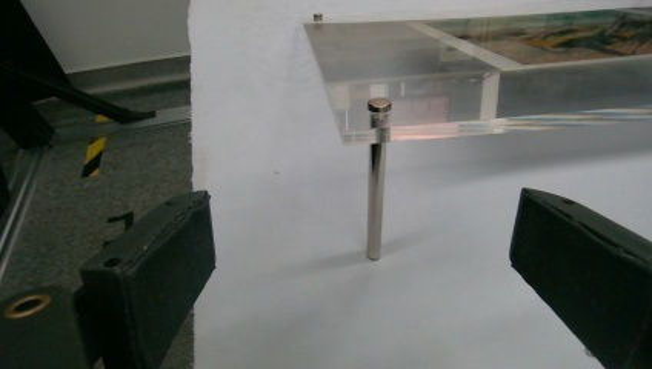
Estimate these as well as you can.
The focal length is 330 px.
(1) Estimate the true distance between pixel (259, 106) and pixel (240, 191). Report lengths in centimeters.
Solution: ~7.4 cm
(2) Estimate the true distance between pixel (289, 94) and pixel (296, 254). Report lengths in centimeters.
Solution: ~12.7 cm
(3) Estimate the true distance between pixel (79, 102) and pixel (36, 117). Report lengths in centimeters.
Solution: ~14.8 cm
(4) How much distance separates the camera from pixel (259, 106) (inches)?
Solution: ~8.9 in
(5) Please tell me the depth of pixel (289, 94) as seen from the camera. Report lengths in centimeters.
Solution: ~23.5 cm
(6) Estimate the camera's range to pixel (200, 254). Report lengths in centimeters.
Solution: ~8.6 cm
